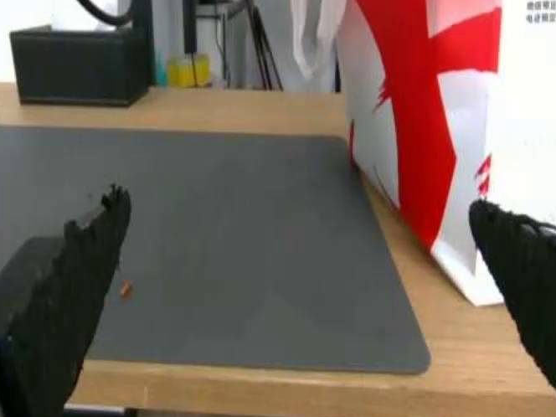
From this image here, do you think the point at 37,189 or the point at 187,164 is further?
the point at 187,164

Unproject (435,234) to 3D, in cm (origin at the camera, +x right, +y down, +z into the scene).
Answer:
(12.3, 1.5, 31.9)

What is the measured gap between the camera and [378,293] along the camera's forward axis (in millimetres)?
316

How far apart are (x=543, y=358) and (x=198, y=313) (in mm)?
231

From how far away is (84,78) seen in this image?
693 mm

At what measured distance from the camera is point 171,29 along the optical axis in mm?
1392

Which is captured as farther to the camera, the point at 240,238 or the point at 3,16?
the point at 3,16

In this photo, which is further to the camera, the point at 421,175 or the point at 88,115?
the point at 88,115

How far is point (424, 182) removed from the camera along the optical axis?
322mm

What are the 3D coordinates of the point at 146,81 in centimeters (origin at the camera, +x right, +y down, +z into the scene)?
(-26.5, -19.2, 80.8)

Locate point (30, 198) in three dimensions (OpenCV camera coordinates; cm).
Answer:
(-26.7, -0.8, 42.5)

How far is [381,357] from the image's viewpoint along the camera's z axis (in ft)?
0.87

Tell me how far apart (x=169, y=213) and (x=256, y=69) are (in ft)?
8.84

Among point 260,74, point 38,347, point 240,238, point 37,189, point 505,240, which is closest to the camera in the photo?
point 38,347

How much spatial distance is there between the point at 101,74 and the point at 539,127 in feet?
2.14

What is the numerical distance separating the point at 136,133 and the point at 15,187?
0.19 metres

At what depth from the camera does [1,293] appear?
0.08 meters

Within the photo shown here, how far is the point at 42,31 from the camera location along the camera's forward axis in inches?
27.02

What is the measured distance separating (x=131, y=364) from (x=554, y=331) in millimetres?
231

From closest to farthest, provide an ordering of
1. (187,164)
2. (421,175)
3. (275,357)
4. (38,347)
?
(38,347)
(275,357)
(421,175)
(187,164)

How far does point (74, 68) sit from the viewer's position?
689 millimetres

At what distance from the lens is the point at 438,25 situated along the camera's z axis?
28.5cm

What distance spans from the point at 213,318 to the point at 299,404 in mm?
76
